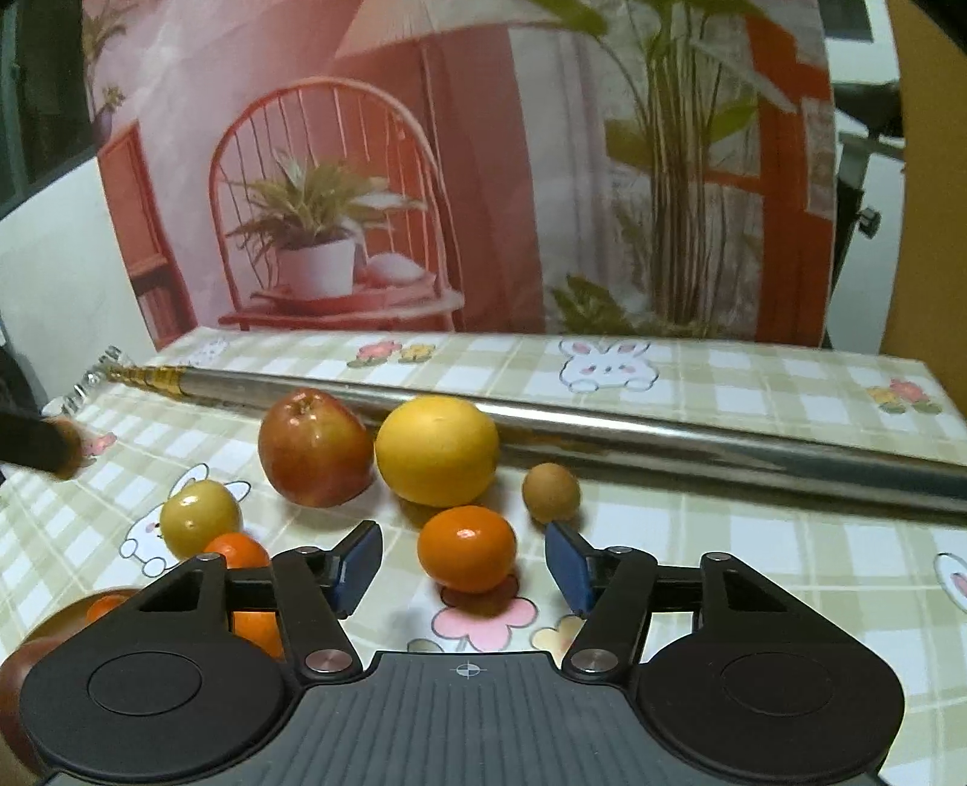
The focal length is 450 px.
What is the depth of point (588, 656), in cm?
5.9
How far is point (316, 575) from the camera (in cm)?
9.6
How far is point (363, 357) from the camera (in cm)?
39.5
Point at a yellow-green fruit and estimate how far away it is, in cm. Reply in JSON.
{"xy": [438, 448], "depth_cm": 19.8}
